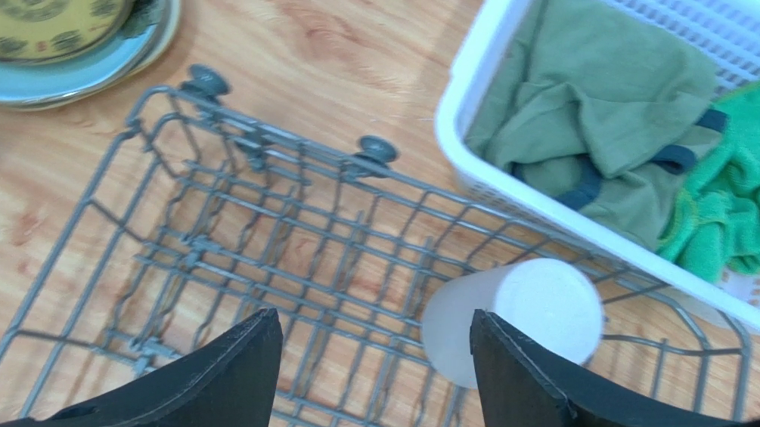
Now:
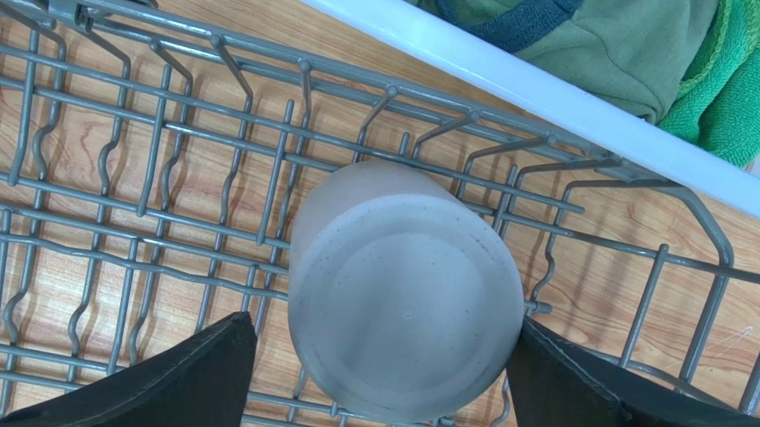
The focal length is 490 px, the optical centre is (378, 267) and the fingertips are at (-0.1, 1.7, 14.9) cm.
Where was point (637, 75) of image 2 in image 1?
[634, 232]
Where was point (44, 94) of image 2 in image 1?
[285, 219]
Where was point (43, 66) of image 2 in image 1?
[289, 204]
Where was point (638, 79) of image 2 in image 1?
[635, 235]
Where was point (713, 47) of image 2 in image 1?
[674, 223]
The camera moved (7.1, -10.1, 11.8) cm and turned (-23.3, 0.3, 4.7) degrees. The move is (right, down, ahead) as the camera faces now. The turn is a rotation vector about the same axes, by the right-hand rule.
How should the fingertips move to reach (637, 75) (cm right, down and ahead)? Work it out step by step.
Same point in image 1: (634, 232)
Lens distortion: small
Without the rotation = (634, 232) rotated by (23.3, -0.3, -4.7) degrees = (651, -11)
Shift in y = -11 − 75 = -86 px
Pixels from centre = -11 − 267 = -278 px
Depth = (focal length × move down − pixels from centre × move ahead) / shift = (490 × (-10.1) − (-278) × 11.8) / (-86) = (-4949 − (-3280.4)) / (-86) = -1668.6 / (-86) = 19.4 cm
Right of the camera ≈ 10.4 cm
Down from the camera ≈ -7.7 cm
Offset = (right, down, depth) − fingertips = (10.4, -7.7, 19.4) − (-0.1, 1.7, 14.9) = (10.5, -9.4, 4.5) cm
Between the fingers? no
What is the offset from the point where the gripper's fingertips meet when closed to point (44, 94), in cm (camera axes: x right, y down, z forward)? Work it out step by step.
Same point in image 1: (285, 219)
Lens distortion: small
Without the rotation = (285, 219) rotated by (23.3, -0.3, -4.7) degrees = (257, 6)
Shift in x = 257 − 44 = 213 px
Pixels from centre = 257 − 378 = -121 px
Depth = (focal length × move right − pixels from centre × move ahead) / shift = (490 × 7.1 − (-121) × 11.8) / 213 = (3479 − (-1427.8)) / 213 = 4906.8 / 213 = 23.0 cm
Right of the camera ≈ -15.9 cm
Down from the camera ≈ -8.3 cm
Offset = (right, down, depth) − fingertips = (-15.9, -8.3, 23.0) − (-0.1, 1.7, 14.9) = (-15.8, -10.0, 8.1) cm
Between the fingers? no
